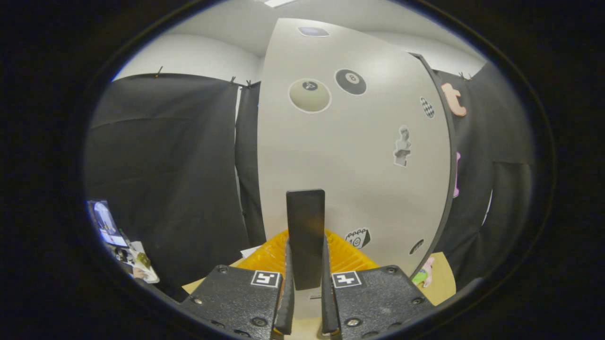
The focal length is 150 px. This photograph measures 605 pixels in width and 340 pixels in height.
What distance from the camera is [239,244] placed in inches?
43.37

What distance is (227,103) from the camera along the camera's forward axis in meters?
1.004

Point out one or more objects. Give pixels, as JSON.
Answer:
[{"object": "flat black handle", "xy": [305, 216]}, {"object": "white cabinet door", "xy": [350, 165]}]

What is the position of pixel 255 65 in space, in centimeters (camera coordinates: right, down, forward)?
(-64.7, -161.0, 138.8)

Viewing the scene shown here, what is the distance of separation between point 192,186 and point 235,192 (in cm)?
35.6

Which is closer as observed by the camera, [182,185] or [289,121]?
[289,121]

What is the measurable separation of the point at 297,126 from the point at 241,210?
3.997ft

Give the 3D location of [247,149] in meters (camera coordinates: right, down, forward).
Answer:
(-0.445, -0.226, 1.094)

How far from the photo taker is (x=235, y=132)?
1144 mm

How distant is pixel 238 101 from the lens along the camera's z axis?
1.144 m

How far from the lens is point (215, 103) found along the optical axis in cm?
92.0

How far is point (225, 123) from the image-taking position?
1021 millimetres

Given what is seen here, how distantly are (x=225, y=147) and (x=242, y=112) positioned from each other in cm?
38.3

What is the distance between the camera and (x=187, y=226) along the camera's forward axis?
0.773 m

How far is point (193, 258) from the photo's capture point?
74.1 centimetres

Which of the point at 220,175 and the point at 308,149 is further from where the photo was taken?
the point at 220,175

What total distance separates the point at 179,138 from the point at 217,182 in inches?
18.46

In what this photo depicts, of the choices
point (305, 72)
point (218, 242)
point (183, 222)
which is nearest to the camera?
point (305, 72)
